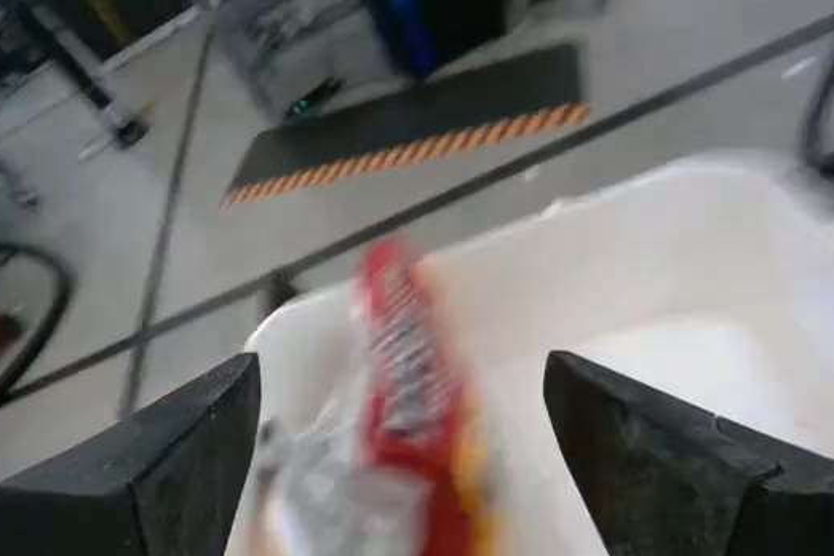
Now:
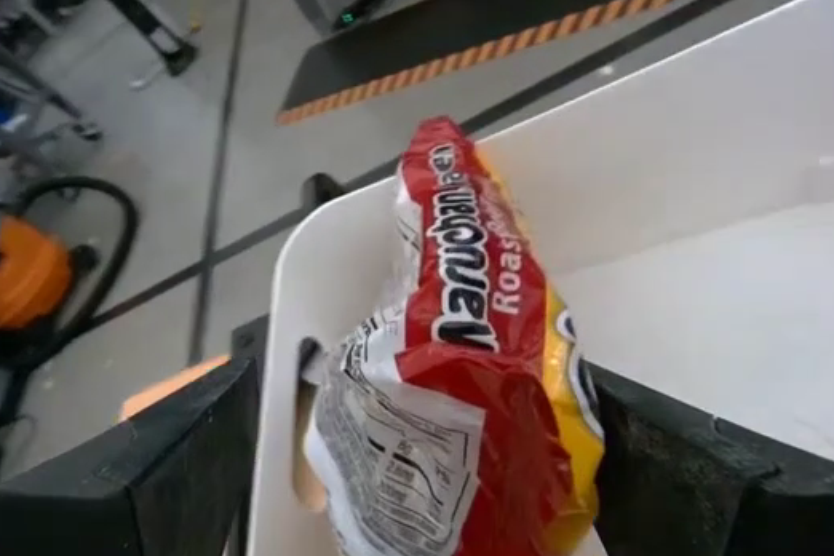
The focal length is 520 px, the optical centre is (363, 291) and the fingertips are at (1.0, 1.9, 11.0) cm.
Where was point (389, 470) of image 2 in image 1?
[344, 540]
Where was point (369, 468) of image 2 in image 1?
[327, 539]
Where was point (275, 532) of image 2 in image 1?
out of view
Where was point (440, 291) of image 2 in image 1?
[387, 399]
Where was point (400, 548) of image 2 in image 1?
out of view
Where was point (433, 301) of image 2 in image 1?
[383, 407]
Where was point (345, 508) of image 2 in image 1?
out of view
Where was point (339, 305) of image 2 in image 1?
[296, 395]
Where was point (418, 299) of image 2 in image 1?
[370, 405]
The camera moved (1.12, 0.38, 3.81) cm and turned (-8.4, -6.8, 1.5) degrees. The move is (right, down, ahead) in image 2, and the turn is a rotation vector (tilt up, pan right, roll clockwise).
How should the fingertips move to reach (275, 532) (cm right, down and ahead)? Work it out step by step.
Match in image 1: out of view, so can't triangulate
Depth by eye ≈ 13.6 cm
Right of the camera = (x - centre x) * depth / focal length = (275 - 363) * 13.6 / 520 = -2.3 cm
Down from the camera = (y - centre y) * depth / focal length = (532 - 291) * 13.6 / 520 = 6.3 cm
From the fingertips = (right, down, depth) - fingertips = (-2.3, 6.3, 13.6) - (1.0, 1.9, 11.0) = (-3.3, 4.4, 2.6) cm
Between the fingers? no
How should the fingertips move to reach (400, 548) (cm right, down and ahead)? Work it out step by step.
Match in image 1: out of view, so can't triangulate
Depth by eye ≈ 9.6 cm
Right of the camera = (x - centre x) * depth / focal length = (400 - 363) * 9.6 / 520 = 0.7 cm
Down from the camera = (y - centre y) * depth / focal length = (548 - 291) * 9.6 / 520 = 4.7 cm
From the fingertips = (right, down, depth) - fingertips = (0.7, 4.7, 9.6) - (1.0, 1.9, 11.0) = (-0.3, 2.8, -1.4) cm
Between the fingers? no
